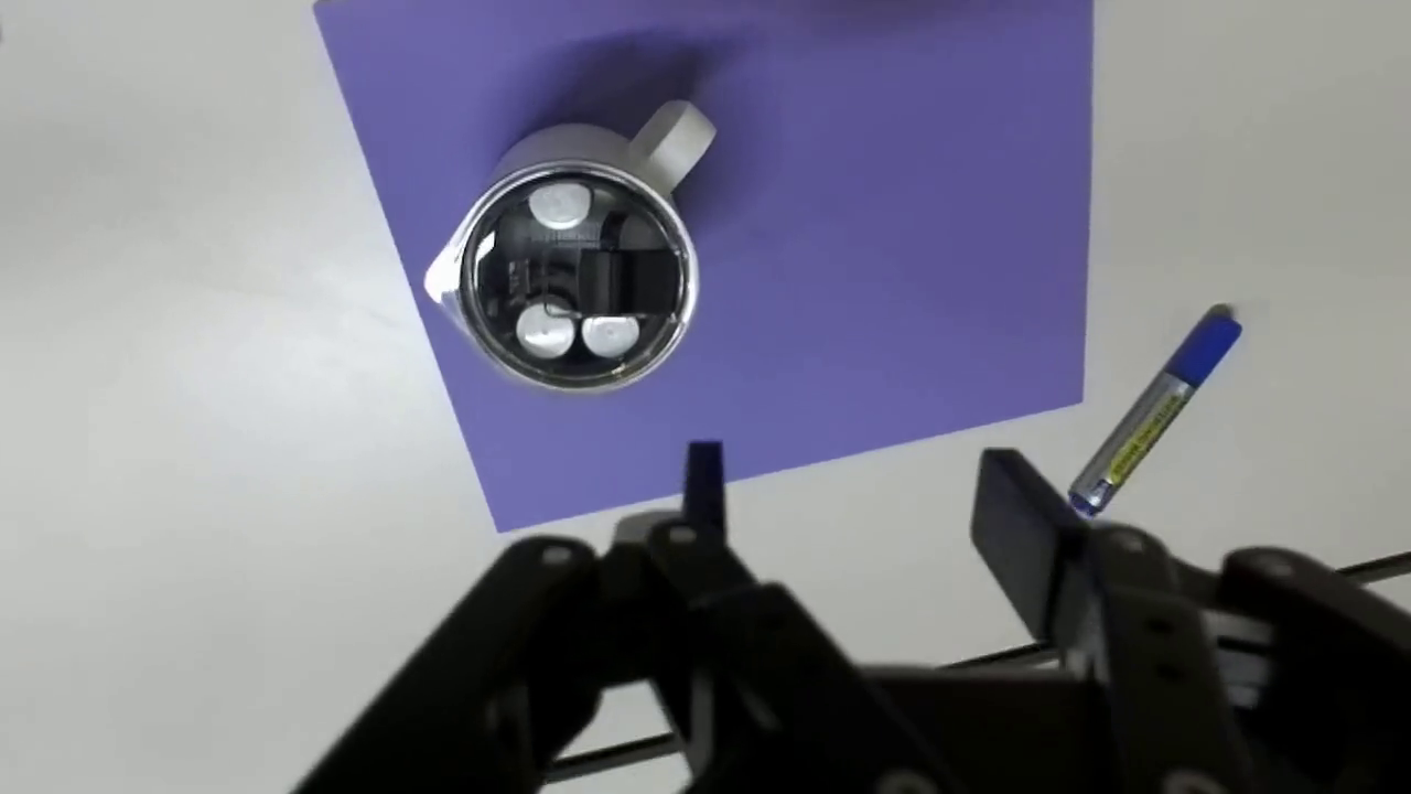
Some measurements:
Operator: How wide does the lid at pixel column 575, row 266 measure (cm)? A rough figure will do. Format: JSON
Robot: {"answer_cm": 8}
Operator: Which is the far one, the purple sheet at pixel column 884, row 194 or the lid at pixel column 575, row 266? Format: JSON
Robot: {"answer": "purple sheet"}
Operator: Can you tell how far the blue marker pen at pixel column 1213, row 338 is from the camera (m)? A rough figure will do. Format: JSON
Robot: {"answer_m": 0.44}
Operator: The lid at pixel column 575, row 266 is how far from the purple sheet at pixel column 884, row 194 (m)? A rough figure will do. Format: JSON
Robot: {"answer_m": 0.17}
